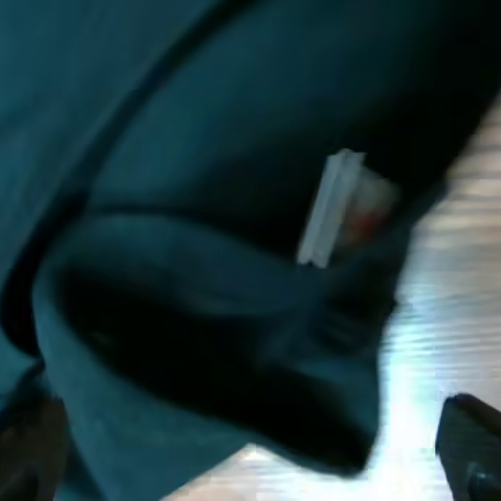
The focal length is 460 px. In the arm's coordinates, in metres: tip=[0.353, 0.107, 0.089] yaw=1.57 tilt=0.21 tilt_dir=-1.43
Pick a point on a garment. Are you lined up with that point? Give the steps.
Garment: at (123, 126)
Going straight down, the gripper lands at: (304, 235)
Gap right in the picture ~ -0.074 m
Gap up in the picture ~ 0.037 m
Picture right, in the arm's axes = (cos(yaw), sin(yaw)) = (cos(1.57), sin(1.57)) = (0.001, 1.000)
Picture up, in the arm's axes = (-sin(yaw), cos(yaw)) = (-1.000, 0.001)
Move = gap right * picture right + gap up * picture up = -0.074 * (0.001, 1.000) + 0.037 * (-1.000, 0.001) = (-0.037, -0.074) m
Goal = tip + move = (0.353, 0.107) + (-0.037, -0.074) = (0.316, 0.033) m
Length of the move = sqrt((-0.037)**2 + (-0.074)**2) = 0.083 m
Lined up (within 0.02 m)? 0.083 >= 0.02, so no
